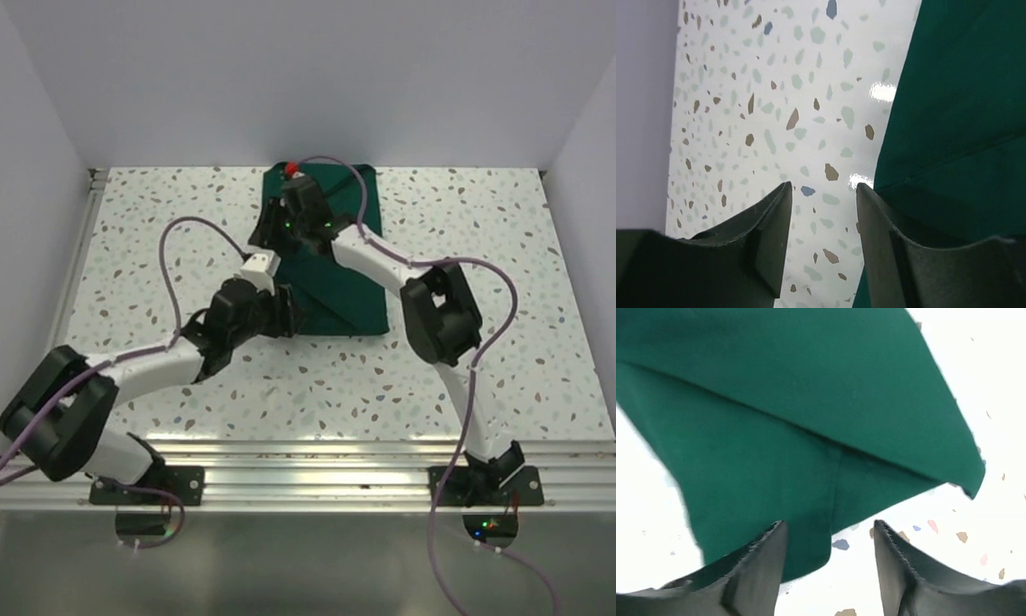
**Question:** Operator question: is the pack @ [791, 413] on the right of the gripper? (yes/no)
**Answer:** No.

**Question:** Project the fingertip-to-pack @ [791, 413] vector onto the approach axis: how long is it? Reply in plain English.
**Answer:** Around 0.071 metres forward.

